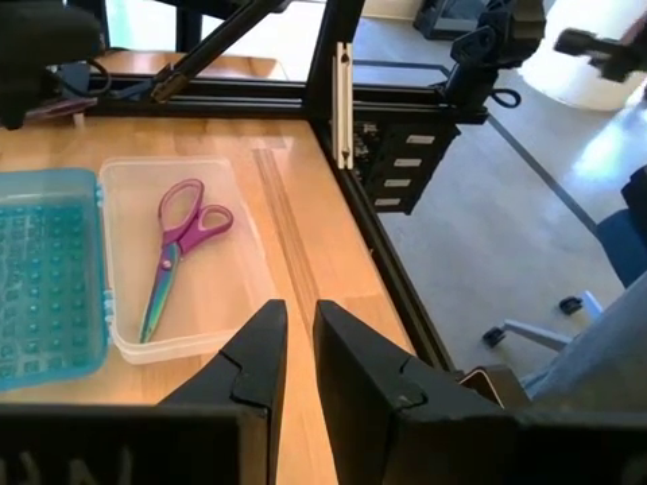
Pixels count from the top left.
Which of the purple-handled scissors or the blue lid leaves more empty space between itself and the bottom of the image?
the purple-handled scissors
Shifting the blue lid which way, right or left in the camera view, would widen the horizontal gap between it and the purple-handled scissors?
left
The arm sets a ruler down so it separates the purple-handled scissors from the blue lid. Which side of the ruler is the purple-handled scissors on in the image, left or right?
right
